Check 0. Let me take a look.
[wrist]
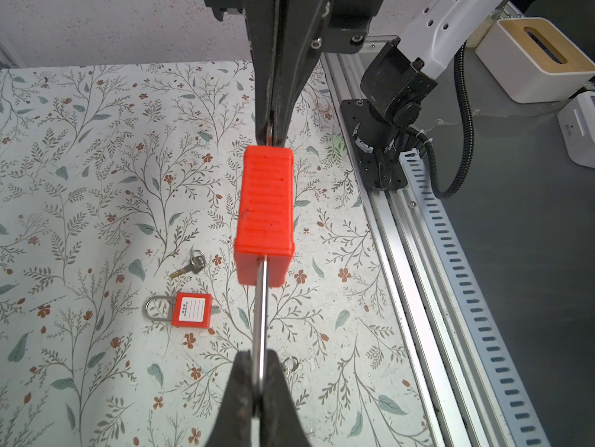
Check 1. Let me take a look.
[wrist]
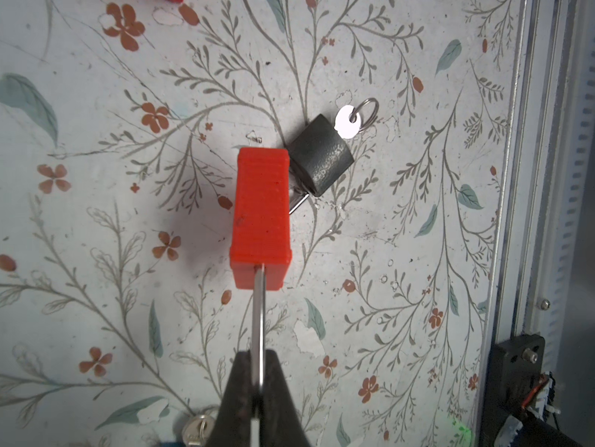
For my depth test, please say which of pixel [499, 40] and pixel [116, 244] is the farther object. Pixel [499, 40].
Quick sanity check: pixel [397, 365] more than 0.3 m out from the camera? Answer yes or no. No.
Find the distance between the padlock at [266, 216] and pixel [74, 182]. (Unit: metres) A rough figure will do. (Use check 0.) 0.46 m.
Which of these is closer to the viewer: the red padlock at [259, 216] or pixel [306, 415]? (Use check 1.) The red padlock at [259, 216].
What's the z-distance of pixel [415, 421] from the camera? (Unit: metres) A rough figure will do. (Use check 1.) 0.24 m.
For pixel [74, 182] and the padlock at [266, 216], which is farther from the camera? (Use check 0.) Pixel [74, 182].
